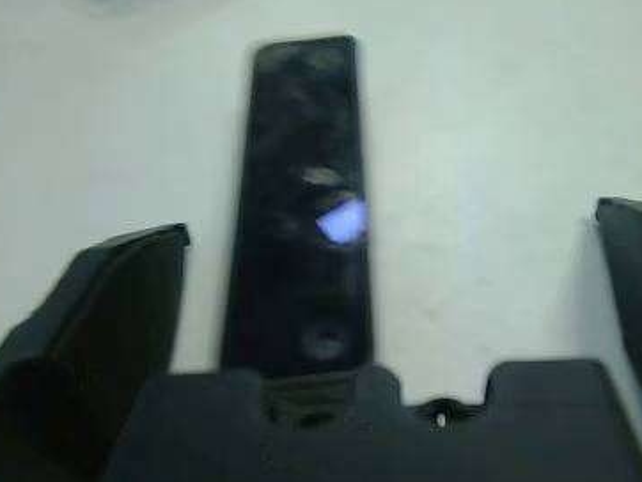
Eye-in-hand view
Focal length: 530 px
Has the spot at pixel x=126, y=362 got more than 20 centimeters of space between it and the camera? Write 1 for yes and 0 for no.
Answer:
0
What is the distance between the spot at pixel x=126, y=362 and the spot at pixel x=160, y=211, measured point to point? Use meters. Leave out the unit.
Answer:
0.049
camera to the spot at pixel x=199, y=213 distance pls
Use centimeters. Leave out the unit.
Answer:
13.1
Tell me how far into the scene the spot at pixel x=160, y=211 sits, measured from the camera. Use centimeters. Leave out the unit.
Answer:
13.4
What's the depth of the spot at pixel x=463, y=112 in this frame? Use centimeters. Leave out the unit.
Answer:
13.3
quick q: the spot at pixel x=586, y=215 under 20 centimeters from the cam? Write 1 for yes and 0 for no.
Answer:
1
